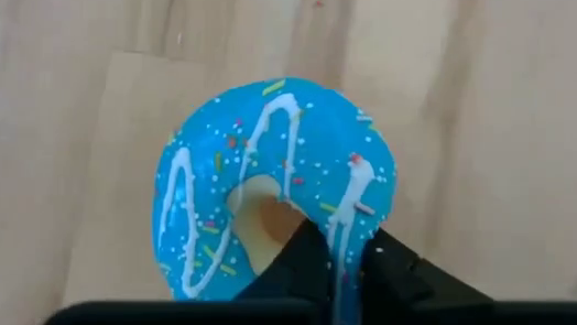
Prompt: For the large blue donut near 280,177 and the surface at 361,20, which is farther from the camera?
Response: The surface at 361,20

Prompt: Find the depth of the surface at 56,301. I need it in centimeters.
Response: 15.4 cm

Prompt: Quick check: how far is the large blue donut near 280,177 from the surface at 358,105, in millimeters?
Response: 60 mm

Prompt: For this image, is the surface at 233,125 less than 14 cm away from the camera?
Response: Yep

